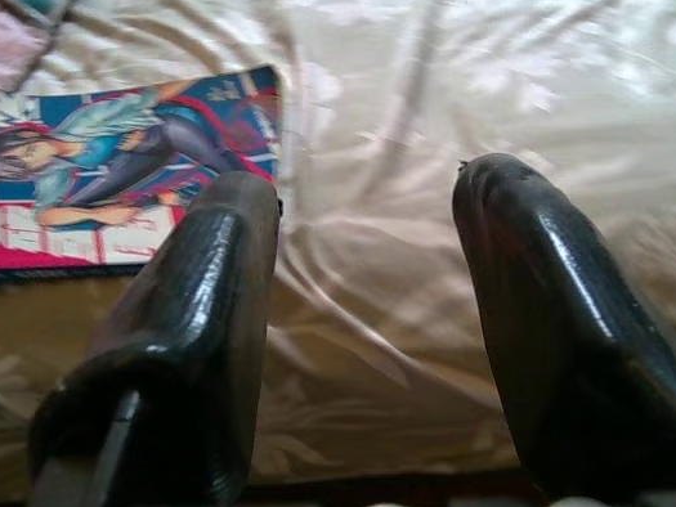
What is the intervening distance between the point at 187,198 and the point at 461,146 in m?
0.180

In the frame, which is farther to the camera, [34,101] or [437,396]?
[34,101]

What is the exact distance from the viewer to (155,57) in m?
0.421

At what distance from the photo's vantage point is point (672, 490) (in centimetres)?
6.2

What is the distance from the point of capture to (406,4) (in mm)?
434

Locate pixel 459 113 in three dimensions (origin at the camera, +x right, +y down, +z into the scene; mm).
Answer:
(84, -97, 356)

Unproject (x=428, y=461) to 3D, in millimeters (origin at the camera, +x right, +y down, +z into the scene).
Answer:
(67, 156, 382)

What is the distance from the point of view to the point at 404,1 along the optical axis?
43.7 centimetres

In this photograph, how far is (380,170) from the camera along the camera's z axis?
0.333m

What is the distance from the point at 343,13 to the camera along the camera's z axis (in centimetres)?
43.4

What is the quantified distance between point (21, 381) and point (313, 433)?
0.183m

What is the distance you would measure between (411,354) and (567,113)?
7.86 inches

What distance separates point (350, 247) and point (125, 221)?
138 mm

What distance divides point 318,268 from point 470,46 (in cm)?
22.5

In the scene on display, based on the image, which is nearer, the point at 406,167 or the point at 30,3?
the point at 406,167

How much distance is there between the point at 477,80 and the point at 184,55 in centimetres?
23.0

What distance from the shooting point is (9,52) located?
416mm

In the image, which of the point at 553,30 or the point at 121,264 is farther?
the point at 553,30

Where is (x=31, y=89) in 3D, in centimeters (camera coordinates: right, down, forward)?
(-24.0, -12.9, 41.6)

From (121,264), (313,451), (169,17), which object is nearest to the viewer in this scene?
(121,264)

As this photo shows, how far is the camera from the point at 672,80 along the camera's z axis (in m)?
0.356

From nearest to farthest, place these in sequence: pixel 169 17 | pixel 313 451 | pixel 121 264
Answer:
pixel 121 264 → pixel 313 451 → pixel 169 17

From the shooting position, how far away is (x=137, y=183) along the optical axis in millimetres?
334
